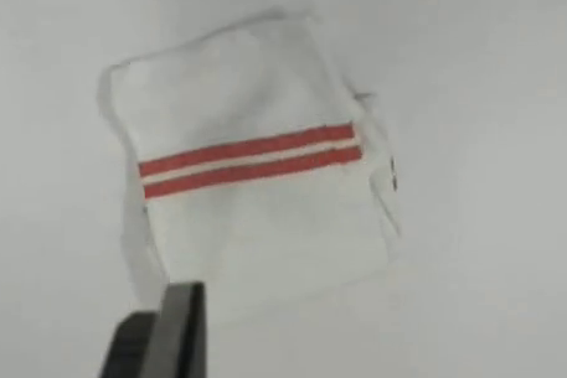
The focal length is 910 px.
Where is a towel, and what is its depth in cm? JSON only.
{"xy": [259, 198], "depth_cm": 59.0}
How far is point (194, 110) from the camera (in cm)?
56.3
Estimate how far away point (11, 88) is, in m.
0.554
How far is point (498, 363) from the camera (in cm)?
66.8
